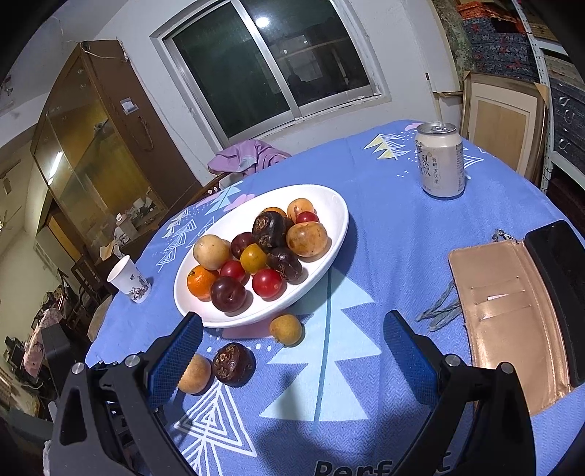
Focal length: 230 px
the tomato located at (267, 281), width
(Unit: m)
0.030
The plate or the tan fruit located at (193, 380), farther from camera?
plate
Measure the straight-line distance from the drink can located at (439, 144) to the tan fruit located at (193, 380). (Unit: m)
0.363
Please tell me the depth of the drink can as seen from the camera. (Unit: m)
0.199
